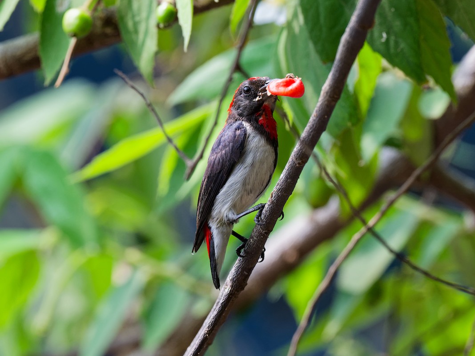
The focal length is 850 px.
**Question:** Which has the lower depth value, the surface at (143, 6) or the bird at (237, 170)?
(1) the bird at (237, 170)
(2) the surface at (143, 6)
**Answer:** (1) the bird at (237, 170)

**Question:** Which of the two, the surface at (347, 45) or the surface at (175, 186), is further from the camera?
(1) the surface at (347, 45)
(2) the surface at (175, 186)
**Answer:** (2) the surface at (175, 186)

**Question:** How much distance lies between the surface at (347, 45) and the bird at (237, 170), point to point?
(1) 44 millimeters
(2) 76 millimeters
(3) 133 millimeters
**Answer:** (2) 76 millimeters

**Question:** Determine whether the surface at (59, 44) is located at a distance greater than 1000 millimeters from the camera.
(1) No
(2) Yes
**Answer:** (1) No

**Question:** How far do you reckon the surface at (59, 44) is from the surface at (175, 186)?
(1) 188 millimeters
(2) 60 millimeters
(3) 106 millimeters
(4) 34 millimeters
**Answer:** (3) 106 millimeters

